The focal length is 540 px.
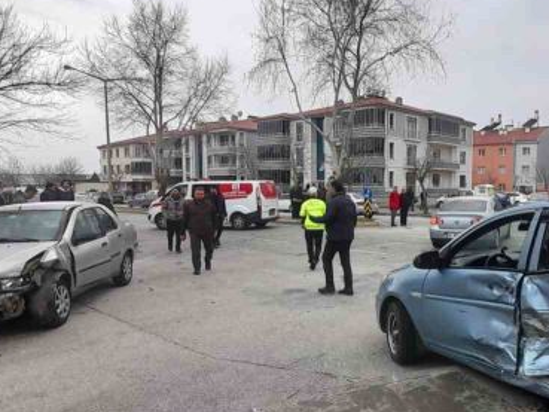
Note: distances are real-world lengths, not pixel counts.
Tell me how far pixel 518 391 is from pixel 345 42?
2120 centimetres

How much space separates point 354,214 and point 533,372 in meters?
4.98

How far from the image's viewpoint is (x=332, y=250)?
26.1 ft

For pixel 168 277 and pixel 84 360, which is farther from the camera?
pixel 168 277

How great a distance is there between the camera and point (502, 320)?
11.0ft

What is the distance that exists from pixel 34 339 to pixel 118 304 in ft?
5.81

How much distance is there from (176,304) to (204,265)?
3.52 meters

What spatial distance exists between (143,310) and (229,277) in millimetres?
2530

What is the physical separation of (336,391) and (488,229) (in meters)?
1.68

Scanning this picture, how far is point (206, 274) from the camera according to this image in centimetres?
1055

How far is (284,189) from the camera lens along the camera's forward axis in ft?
197

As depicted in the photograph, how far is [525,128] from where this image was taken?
226 feet

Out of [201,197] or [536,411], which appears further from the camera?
[201,197]

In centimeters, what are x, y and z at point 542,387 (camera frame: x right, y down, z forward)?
(161, 110, 299)

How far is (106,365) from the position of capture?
541 centimetres

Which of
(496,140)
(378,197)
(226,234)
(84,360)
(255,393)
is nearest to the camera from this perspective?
(255,393)

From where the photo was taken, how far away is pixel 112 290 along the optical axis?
930 centimetres

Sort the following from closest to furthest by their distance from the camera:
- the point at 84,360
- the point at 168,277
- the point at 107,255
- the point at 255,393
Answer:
1. the point at 255,393
2. the point at 84,360
3. the point at 107,255
4. the point at 168,277

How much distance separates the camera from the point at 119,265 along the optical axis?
371 inches

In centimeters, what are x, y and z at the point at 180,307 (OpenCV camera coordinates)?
(-122, 139, 783)

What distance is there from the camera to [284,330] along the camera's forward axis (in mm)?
6134

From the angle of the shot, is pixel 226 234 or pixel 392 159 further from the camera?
pixel 392 159

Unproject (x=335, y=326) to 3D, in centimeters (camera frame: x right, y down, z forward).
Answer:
(71, 138, 615)
